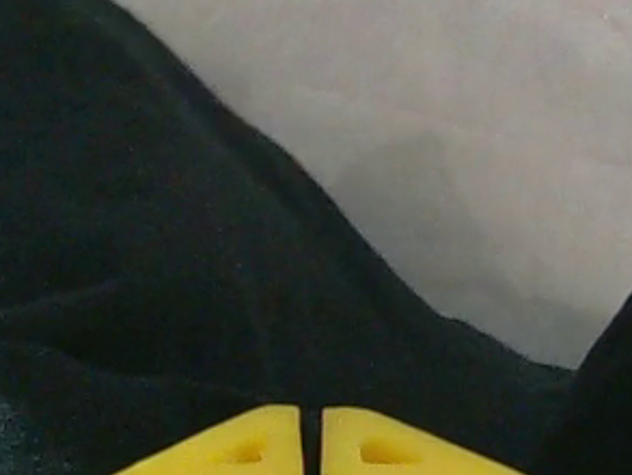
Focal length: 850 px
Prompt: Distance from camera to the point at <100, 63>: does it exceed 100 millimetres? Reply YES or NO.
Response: YES

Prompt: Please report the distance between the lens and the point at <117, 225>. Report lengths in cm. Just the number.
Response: 16.5

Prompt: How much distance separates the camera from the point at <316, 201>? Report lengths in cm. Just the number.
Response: 22.5

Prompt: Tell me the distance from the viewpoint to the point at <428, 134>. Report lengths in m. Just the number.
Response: 0.241

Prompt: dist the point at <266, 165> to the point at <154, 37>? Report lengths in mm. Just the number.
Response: 46

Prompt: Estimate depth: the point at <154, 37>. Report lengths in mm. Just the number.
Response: 223

